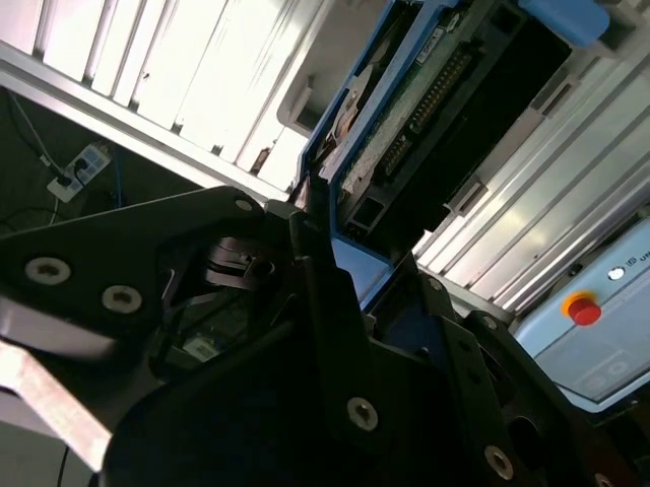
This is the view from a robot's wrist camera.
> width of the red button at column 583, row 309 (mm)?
28 mm
